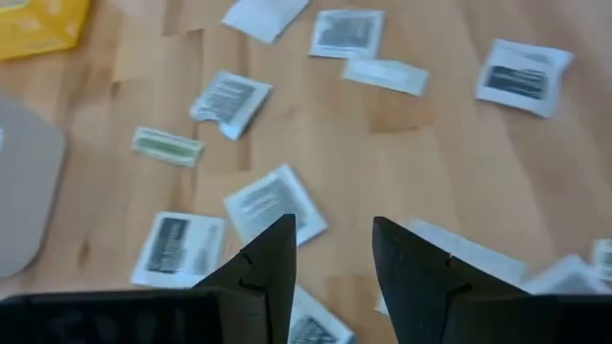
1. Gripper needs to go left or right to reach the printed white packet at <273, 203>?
Left.
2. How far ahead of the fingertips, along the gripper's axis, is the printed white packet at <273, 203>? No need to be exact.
95 mm.
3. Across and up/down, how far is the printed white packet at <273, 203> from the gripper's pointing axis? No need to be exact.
Left 35 mm and down 35 mm.
